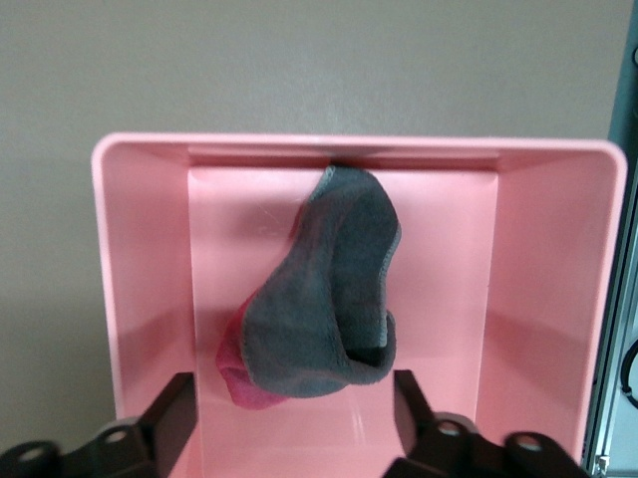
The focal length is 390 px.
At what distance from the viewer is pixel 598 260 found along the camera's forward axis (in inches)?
7.57

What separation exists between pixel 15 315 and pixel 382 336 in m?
0.27

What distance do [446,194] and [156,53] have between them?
8.77 inches

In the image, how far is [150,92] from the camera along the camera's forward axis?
0.856 ft

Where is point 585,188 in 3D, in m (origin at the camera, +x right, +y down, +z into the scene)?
(0.138, -0.027, 0.199)

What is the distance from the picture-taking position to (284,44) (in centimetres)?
25.9

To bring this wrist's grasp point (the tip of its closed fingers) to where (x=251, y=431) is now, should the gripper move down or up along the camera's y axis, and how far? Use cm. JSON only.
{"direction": "down", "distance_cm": 9.2}

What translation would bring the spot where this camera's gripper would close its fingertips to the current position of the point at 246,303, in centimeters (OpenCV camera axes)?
(-3.9, -1.8, 9.3)

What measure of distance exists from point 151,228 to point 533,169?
0.23 meters

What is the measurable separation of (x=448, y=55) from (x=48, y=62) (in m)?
0.27

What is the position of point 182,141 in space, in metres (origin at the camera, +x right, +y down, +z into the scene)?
(-0.062, -0.045, 0.173)

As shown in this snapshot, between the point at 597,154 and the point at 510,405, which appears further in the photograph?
the point at 510,405

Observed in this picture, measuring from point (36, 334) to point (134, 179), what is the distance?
17.8 cm

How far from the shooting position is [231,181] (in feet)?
0.89

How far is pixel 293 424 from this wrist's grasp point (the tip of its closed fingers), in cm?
16.5

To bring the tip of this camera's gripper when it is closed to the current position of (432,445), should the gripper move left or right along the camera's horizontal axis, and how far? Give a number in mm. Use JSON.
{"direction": "right", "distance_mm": 40}

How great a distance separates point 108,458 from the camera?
0.320ft

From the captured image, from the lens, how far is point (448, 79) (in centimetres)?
26.6

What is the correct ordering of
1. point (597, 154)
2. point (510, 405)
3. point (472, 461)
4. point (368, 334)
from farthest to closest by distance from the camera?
point (510, 405) → point (368, 334) → point (597, 154) → point (472, 461)

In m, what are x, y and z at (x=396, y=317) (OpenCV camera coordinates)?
(0.057, 0.058, 0.294)

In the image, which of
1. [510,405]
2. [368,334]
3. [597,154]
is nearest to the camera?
[597,154]

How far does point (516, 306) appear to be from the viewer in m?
0.26

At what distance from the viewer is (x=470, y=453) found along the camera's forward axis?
3.94 inches

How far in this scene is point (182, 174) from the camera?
0.861 feet

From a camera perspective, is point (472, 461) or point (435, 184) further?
point (435, 184)

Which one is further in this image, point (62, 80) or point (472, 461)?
point (62, 80)

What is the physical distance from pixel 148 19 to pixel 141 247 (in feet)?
0.52
